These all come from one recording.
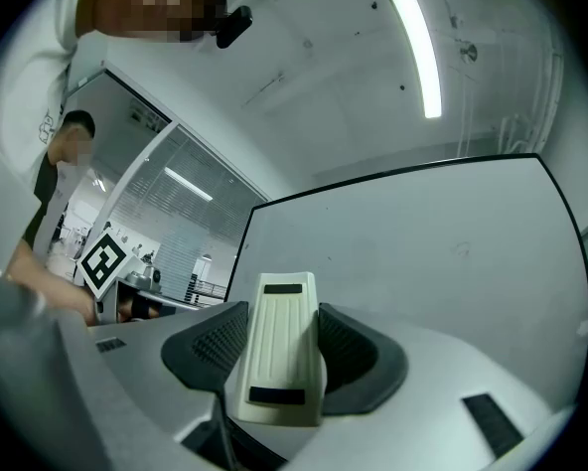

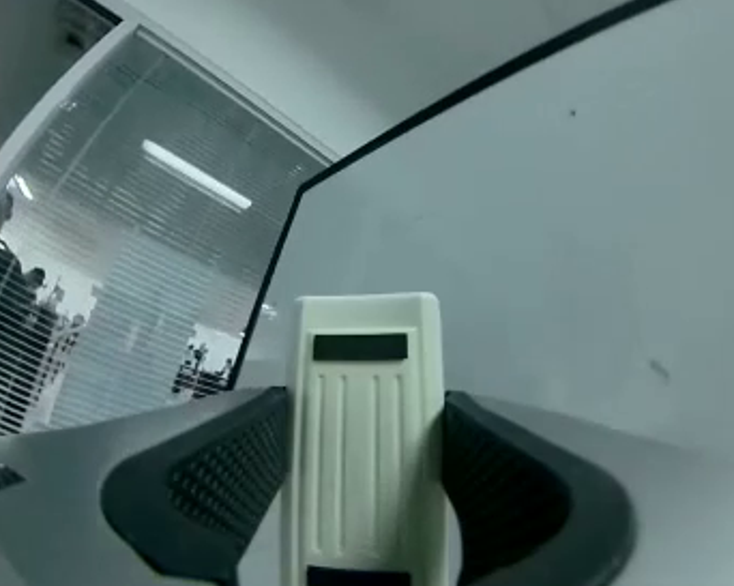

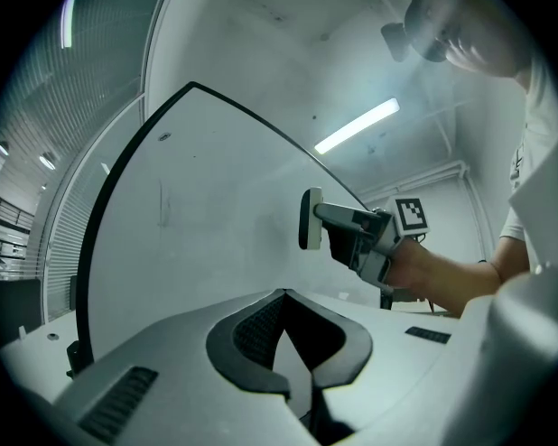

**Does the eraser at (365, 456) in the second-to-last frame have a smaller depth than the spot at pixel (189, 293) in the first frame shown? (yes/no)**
yes

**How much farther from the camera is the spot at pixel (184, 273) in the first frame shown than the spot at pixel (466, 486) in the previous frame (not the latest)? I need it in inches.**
35.7 inches

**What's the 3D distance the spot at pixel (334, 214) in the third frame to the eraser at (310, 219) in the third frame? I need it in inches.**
1.6 inches

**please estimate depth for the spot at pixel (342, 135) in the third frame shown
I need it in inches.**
56.2 inches

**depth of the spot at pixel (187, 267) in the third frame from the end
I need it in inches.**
40.2 inches

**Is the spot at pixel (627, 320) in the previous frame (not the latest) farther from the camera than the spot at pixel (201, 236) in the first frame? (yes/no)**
no

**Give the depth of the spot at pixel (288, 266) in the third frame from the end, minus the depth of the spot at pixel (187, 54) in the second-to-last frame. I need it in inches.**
-18.7 inches

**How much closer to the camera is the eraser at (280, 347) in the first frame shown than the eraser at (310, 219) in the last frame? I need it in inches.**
5.5 inches

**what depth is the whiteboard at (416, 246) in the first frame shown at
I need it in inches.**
11.5 inches

